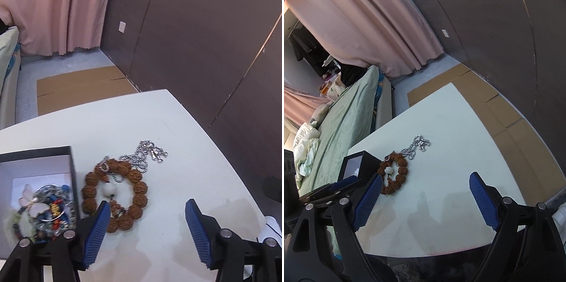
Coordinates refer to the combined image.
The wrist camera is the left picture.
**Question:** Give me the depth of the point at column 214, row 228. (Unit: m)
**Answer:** 0.071 m

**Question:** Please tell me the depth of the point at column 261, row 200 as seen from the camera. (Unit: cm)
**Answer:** 51.7 cm

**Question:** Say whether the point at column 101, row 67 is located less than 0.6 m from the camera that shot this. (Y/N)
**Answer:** N

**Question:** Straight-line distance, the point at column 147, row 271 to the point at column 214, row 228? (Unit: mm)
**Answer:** 132 mm

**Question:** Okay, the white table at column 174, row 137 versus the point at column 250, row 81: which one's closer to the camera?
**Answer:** the white table at column 174, row 137

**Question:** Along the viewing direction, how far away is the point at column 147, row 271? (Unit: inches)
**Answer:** 5.7 in

